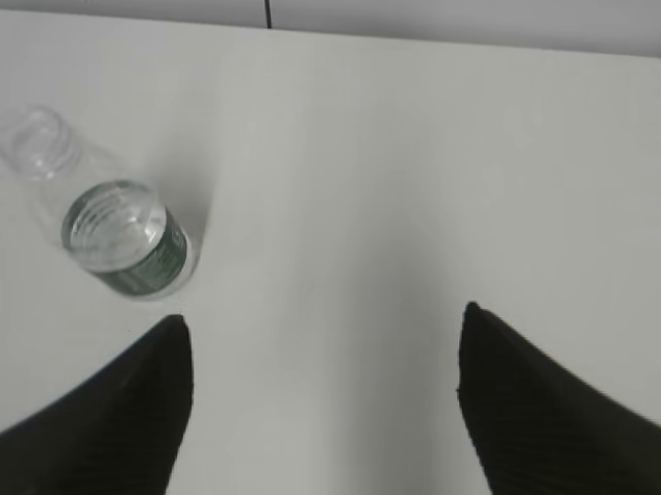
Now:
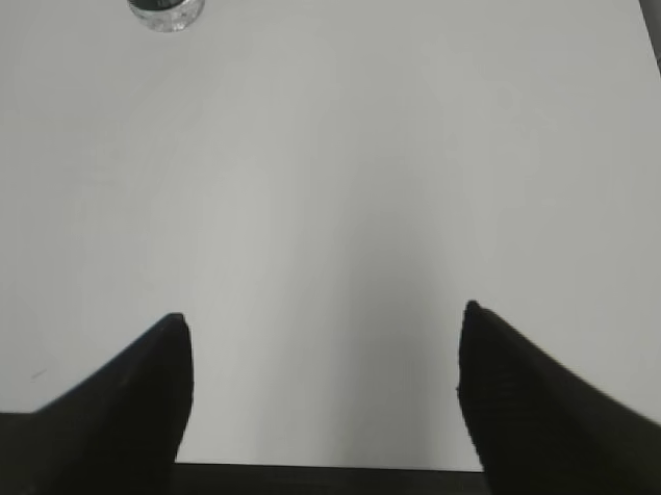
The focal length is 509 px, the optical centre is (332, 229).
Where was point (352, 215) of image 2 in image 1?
out of view
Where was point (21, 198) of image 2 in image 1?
out of view
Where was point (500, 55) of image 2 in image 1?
[558, 308]
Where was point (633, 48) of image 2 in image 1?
out of view
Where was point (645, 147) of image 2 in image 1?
out of view
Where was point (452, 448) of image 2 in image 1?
out of view
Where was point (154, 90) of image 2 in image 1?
hidden
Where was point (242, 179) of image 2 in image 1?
out of view
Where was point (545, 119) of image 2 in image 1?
hidden
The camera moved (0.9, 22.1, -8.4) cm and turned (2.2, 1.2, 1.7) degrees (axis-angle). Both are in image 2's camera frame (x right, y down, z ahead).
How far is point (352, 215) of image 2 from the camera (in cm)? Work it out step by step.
Same point in image 1: out of view, so can't triangulate
Estimated depth ≈ 38.6 cm
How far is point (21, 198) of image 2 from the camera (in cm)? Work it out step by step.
Same point in image 1: out of view, so can't triangulate
Estimated depth ≈ 38.0 cm
